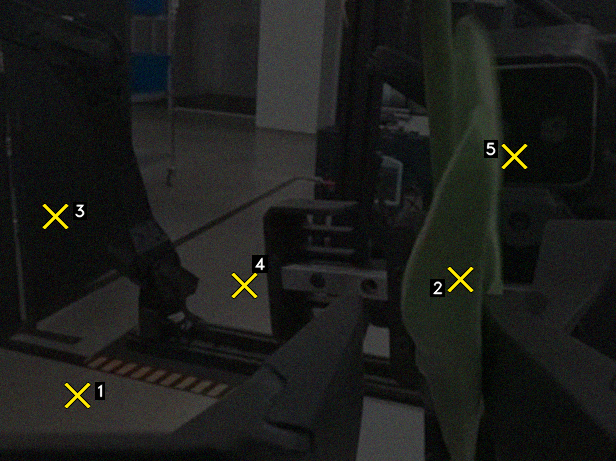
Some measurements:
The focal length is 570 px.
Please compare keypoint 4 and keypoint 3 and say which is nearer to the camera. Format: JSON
{"estimate": "keypoint 3"}

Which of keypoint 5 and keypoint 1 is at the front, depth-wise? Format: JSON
{"estimate": "keypoint 5"}

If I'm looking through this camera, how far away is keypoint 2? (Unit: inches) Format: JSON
{"estimate_in": 3.4}

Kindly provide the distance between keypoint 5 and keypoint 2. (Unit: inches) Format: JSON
{"estimate_in": 4.2}

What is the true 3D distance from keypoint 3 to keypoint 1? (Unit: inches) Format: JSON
{"estimate_in": 33.5}

